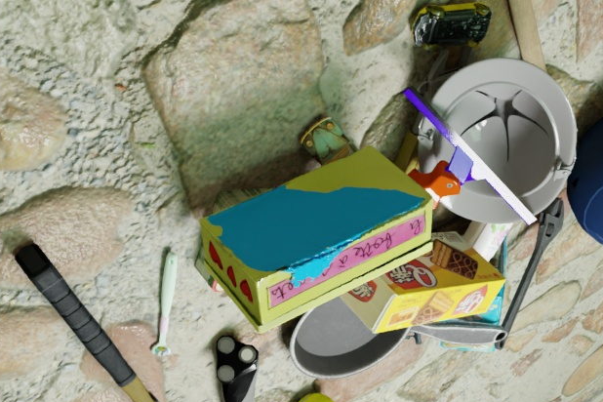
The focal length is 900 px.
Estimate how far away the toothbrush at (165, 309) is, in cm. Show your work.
Edges: (170, 249), (160, 356)
Actual size across the line of sight ≈ 12.0 cm
Size in pixels = √((170 − 160)² + (356 − 249)²) = 107 px
Depth = focal length × actual size / size in pixels = 900 × 12.0 / 107 = 100.9 cm
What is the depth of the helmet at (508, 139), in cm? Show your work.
Edges: (496, 58), (496, 224)
Actual size across the line of sight ≈ 19.9 cm
Size in pixels = 224 − 58 = 166 px
Depth = focal length × actual size / size in pixels = 900 × 19.9 / 166 = 107.9 cm
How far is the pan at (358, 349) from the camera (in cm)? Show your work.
Edges: (289, 339), (501, 334)
Actual size across the line of sight ≈ 30.1 cm
Size in pixels = √((501 − 289)² + (339 − 334)²) = 212 px
Depth = focal length × actual size / size in pixels = 900 × 30.1 / 212 = 127.8 cm
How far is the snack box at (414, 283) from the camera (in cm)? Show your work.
Edges: (371, 331), (482, 257)
Actual size across the line of sight ≈ 17.0 cm
Size in pixels = √((482 − 371)² + (331 − 257)²) = 133 px
Depth = focal length × actual size / size in pixels = 900 × 17.0 / 133 = 115.0 cm
